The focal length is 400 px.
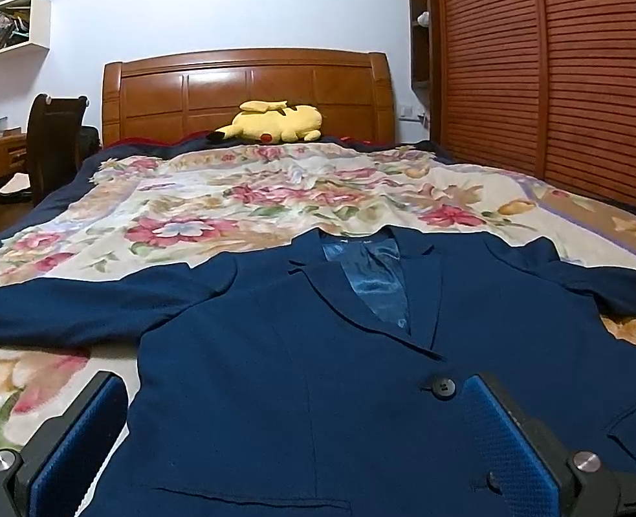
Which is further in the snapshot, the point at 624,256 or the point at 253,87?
the point at 253,87

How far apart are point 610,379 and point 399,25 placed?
2.108 metres

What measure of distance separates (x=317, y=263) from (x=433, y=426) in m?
0.290

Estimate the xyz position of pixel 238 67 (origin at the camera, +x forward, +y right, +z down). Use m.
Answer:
(1.729, -0.367, -0.914)

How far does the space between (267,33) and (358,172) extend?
1.052 meters

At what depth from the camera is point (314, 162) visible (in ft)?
4.687

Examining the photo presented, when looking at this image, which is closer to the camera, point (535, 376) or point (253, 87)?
point (535, 376)

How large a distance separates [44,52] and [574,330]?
231.3cm

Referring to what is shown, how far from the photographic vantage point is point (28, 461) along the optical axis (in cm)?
5.9

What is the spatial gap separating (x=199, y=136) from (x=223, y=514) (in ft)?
5.466

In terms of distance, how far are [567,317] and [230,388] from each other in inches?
13.20

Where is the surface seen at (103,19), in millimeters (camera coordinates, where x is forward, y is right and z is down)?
(1533, -1053, -1217)

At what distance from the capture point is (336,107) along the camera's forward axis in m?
1.874

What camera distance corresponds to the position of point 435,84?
64.40 inches

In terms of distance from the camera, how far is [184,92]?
170.1 centimetres

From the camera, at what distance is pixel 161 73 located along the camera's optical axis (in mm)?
1658

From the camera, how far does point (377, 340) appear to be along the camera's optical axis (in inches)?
13.59

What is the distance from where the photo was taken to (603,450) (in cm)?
18.6

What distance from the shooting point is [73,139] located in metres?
1.296

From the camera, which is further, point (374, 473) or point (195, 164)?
point (195, 164)

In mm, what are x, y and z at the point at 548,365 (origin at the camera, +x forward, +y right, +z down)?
(288, 196, 88)

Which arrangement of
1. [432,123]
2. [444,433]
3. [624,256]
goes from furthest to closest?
[432,123] > [624,256] > [444,433]

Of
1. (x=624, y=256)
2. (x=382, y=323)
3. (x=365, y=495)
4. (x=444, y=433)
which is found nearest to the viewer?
(x=365, y=495)
